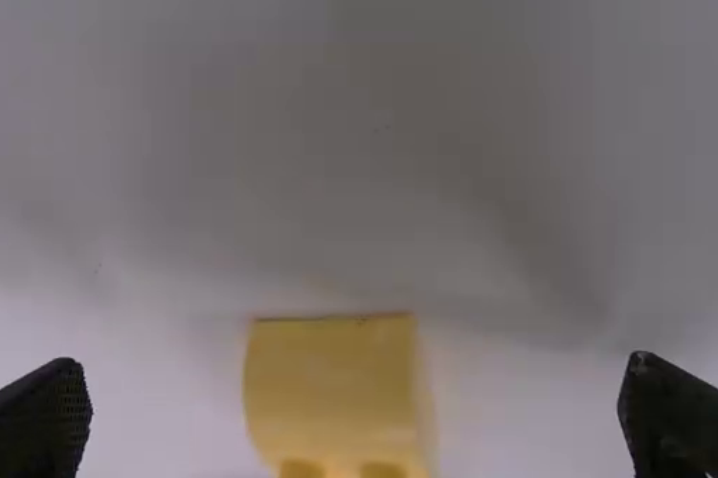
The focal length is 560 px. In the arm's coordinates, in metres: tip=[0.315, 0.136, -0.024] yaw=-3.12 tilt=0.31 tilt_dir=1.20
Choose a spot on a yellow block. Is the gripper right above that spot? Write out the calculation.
Yellow block: at (336, 389)
Spot straight below the gripper: (356, 360)
Error right in the image ≈ -0.003 m
Error up in the image ≈ -0.005 m
Image right, in the arm's axes = (cos(yaw), sin(yaw)) = (cos(-3.12), sin(-3.12)) = (-1.000, -0.022)
Image up, in the arm's axes = (-sin(yaw), cos(yaw)) = (0.022, -1.000)
Move = error right × image right + error up × image up = -0.003 × (-1.000, -0.022) + (-0.005) × (0.022, -1.000) = (0.003, 0.005) m
New position = tip + move = (0.315, 0.136) + (0.003, 0.005) = (0.318, 0.141) m
Length of the move = √(0.003² + 0.005²) = 0.006 m
Lined up (within 0.02 m)? 0.006 < 0.02, so yes
